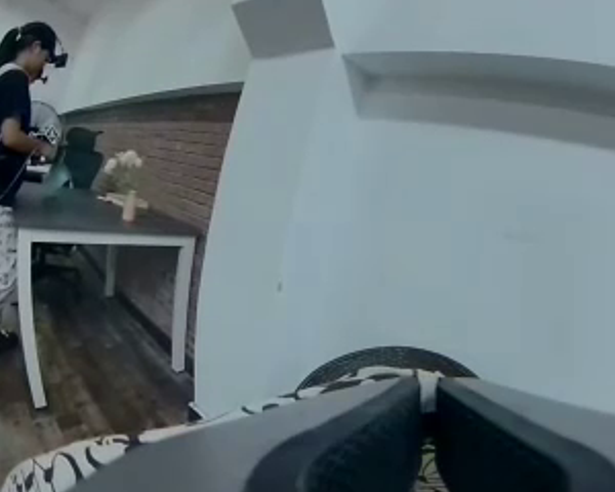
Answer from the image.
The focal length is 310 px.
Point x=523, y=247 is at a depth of 65.3 cm.
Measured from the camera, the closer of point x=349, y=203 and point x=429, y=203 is point x=429, y=203.
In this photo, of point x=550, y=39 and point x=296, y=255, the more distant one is point x=296, y=255.
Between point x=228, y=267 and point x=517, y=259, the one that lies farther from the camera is point x=228, y=267.
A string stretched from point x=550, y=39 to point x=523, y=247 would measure 52.8 cm.
